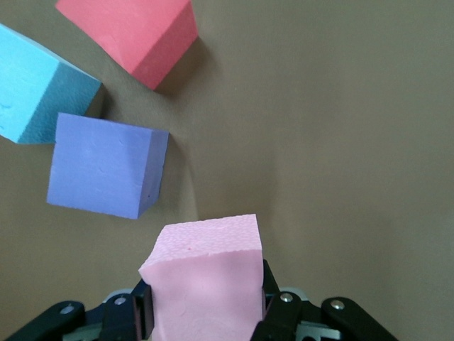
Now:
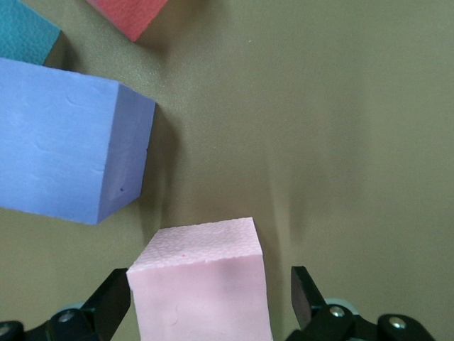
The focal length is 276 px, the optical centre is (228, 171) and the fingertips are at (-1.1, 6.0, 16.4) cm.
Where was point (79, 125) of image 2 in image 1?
[127, 156]
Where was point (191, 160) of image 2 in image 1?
[194, 173]
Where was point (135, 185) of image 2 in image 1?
[155, 192]
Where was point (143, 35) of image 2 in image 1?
[159, 85]
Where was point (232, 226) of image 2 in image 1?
[235, 222]
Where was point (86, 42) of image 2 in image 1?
[119, 90]
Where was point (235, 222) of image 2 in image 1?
[239, 218]
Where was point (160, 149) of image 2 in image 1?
[172, 166]
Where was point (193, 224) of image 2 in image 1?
[198, 220]
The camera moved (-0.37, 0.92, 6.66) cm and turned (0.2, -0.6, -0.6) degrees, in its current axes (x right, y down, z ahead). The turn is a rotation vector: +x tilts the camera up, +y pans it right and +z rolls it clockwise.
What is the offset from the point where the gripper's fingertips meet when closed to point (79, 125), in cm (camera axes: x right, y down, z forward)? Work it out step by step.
Same point in image 1: (127, 156)
Lens distortion: small
Without the rotation = (127, 156) rotated by (-0.2, 0.6, 0.6) degrees = (130, 156)
Parallax in x = 130 - 79 = 51 px
Pixels from centre = 130 - 228 = -98 px
Depth = (focal length * move right - pixels from centre * move ahead) / parallax = (276 * (-0.37) - (-98) * 6.66) / 51 = (-102.12 - (-652.68)) / 51 = 550.56 / 51 = 10.8 cm
Right of the camera = (x - centre x) * depth / focal length = (79 - 228) * 10.8 / 276 = -5.8 cm
Down from the camera = (y - centre y) * depth / focal length = (125 - 171) * 10.8 / 276 = -1.8 cm
Offset = (right, down, depth) - fingertips = (-5.8, -1.8, 10.8) - (-1.1, 6.0, 16.4) = (-4.7, -7.8, -5.6) cm
Between the fingers? no
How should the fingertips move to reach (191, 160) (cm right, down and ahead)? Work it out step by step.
Same point in image 1: (194, 173)
Lens distortion: small
Without the rotation = (194, 173) rotated by (-0.2, 0.6, 0.6) degrees = (197, 174)
Parallax in y = 174 - 160 = 14 px
Pixels from centre = 174 - 171 = 3 px
Depth = (focal length * move down - pixels from centre * move ahead) / parallax = (276 * 0.92 - 3 * 6.66) / 14 = (253.92 - 19.98) / 14 = 233.94 / 14 = 16.7 cm
Right of the camera = (x - centre x) * depth / focal length = (191 - 228) * 16.7 / 276 = -2.2 cm
Down from the camera = (y - centre y) * depth / focal length = (160 - 171) * 16.7 / 276 = -0.7 cm
Offset = (right, down, depth) - fingertips = (-2.2, -0.7, 16.7) - (-1.1, 6.0, 16.4) = (-1.1, -6.7, 0.3) cm
Between the fingers? no
